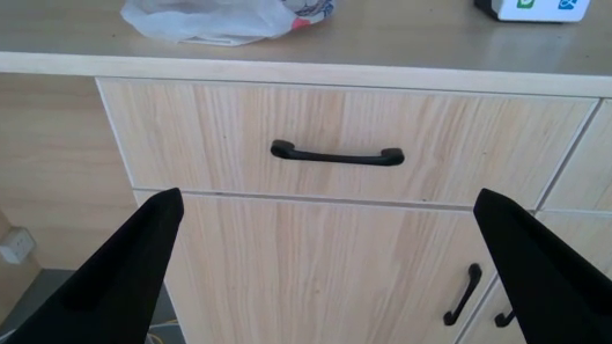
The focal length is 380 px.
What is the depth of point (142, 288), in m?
0.095
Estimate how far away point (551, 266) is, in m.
0.088
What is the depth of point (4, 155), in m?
0.961
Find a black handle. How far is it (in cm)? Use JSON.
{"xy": [390, 158], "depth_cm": 36.1}
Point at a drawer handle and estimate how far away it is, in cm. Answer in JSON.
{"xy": [503, 320], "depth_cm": 54.7}
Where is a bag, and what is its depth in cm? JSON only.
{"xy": [218, 22], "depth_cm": 32.3}
